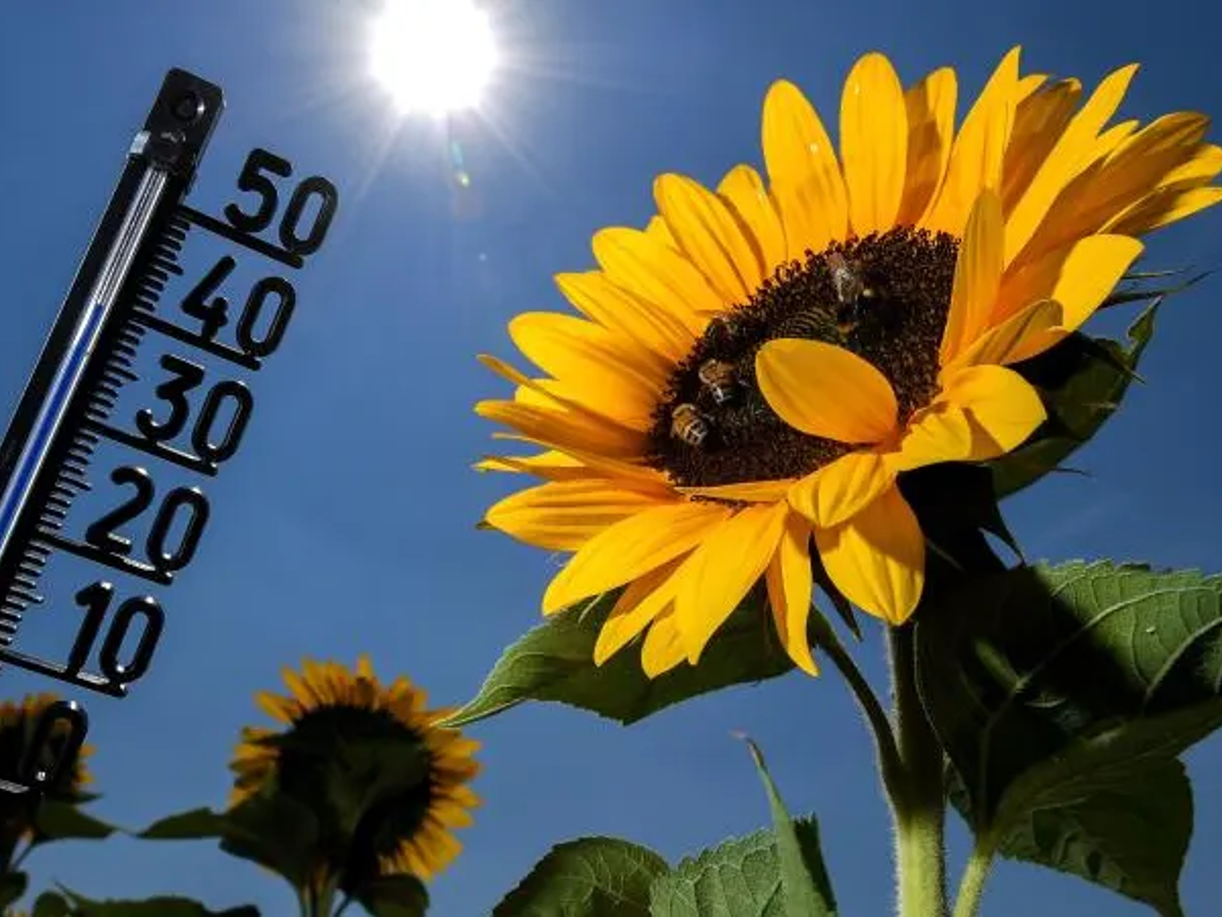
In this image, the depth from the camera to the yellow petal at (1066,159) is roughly 0.480 m.
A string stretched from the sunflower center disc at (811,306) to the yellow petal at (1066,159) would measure 0.078 m.
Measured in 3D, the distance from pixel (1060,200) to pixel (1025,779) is 0.118 m.
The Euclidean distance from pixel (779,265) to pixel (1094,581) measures 0.153 m.
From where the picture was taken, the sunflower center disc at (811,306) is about 0.539 m away.
